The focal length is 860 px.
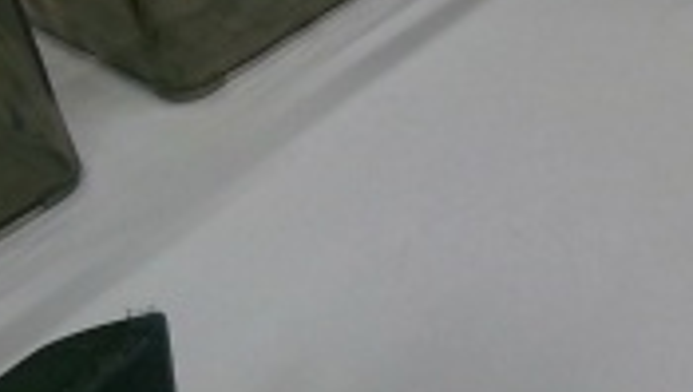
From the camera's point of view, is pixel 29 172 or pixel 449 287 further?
pixel 29 172

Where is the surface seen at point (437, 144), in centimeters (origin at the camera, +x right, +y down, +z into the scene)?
(2.4, -1.3, 21.9)

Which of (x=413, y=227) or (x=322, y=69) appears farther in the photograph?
(x=322, y=69)

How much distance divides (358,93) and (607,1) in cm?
8.9

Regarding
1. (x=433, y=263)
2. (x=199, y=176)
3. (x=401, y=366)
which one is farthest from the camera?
(x=199, y=176)

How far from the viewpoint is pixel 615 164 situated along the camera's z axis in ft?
0.679

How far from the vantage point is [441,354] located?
0.554 ft

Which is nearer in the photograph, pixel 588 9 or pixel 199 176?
pixel 199 176

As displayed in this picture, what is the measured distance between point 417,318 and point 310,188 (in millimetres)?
50

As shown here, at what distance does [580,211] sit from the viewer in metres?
0.196

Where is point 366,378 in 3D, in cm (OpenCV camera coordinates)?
(0.4, 3.5, 16.7)

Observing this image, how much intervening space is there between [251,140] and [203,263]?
4.3cm

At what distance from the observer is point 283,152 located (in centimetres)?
22.2

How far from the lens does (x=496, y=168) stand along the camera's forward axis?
0.210 metres

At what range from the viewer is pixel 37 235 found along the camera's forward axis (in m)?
0.208

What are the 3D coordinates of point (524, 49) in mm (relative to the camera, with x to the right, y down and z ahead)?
(52, -42, 248)

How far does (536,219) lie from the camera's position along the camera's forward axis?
0.640 ft

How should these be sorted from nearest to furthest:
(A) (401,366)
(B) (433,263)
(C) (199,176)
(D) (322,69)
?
1. (A) (401,366)
2. (B) (433,263)
3. (C) (199,176)
4. (D) (322,69)

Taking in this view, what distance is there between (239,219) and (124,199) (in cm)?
2.9

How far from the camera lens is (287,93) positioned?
241mm

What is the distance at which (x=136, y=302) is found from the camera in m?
0.189

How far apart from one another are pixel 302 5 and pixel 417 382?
129 millimetres

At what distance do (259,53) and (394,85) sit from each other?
4.0 cm
